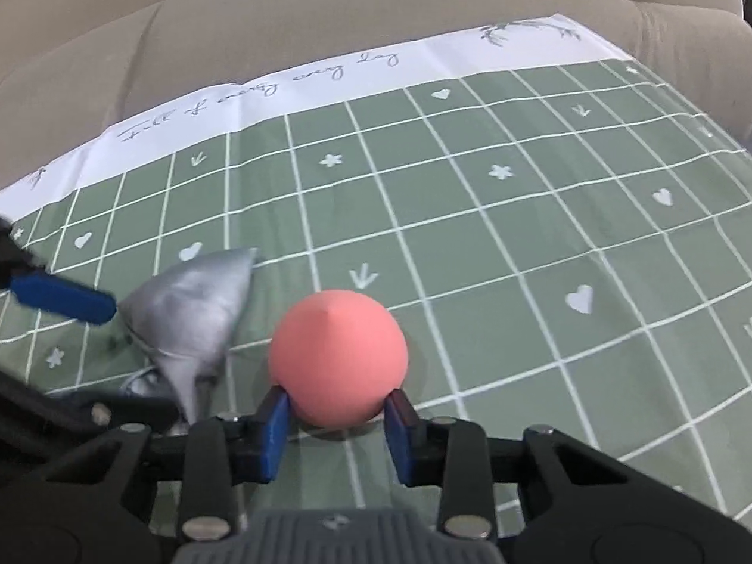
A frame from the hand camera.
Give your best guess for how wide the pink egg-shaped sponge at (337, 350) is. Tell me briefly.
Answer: The pink egg-shaped sponge at (337, 350) has a width of 1.7 inches.
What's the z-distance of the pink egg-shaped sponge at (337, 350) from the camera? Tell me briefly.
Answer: In this image, the depth of the pink egg-shaped sponge at (337, 350) is roughly 5.3 inches.
